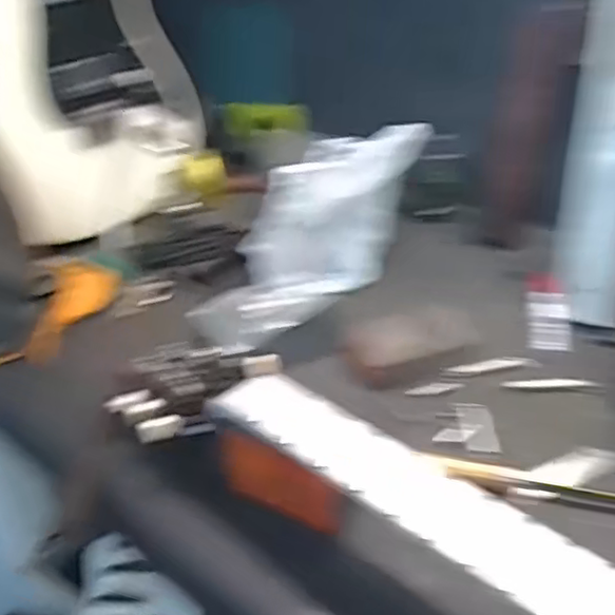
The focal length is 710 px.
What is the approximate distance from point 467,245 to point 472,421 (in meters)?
0.34

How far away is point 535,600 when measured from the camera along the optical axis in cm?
37.6

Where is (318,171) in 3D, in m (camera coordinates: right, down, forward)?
(0.009, -0.133, 0.706)

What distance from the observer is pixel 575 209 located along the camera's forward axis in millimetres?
680

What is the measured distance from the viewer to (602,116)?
2.138 feet

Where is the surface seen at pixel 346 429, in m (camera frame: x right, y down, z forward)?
(0.026, 0.084, 0.483)

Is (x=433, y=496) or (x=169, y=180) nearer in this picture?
(x=433, y=496)

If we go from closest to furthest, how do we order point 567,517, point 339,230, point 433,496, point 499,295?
point 433,496, point 567,517, point 339,230, point 499,295

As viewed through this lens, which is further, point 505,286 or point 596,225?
point 505,286

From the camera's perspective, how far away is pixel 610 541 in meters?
0.49

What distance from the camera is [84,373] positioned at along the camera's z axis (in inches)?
29.19

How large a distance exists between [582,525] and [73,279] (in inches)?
21.98

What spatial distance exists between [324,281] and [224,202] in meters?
0.27

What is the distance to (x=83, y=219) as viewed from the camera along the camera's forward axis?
87.4 cm

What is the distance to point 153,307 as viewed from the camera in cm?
78.0

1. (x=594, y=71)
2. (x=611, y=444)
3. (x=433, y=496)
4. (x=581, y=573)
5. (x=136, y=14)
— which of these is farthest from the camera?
(x=136, y=14)

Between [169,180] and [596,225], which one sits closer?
[596,225]

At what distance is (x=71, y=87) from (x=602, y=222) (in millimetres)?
606

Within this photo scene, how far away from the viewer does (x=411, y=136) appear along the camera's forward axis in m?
0.76

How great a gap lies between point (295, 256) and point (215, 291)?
4.37 inches

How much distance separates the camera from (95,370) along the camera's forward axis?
0.74 metres

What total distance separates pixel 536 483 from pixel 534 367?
141 millimetres

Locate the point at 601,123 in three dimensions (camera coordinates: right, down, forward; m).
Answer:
(0.256, -0.160, 0.653)
